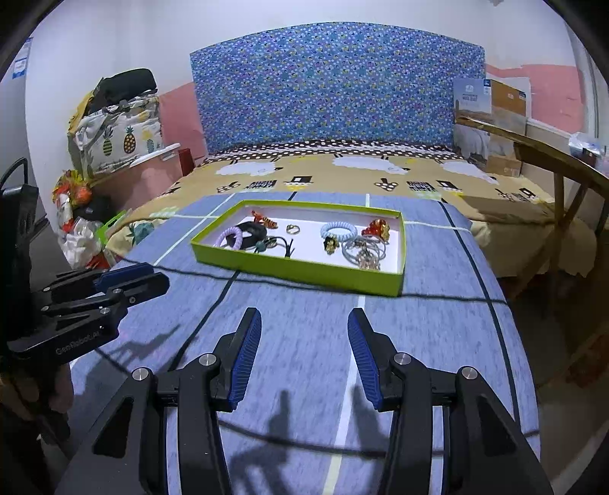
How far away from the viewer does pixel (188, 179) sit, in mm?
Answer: 993 mm, roughly.
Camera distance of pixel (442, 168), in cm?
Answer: 89.2 cm from the camera.
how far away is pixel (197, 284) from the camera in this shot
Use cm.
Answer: It's 27.9 cm away.
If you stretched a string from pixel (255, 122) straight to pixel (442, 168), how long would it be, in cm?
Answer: I get 113.4 cm.
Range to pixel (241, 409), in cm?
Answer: That's 15.0 cm.
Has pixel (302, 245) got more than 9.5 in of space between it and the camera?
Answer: Yes
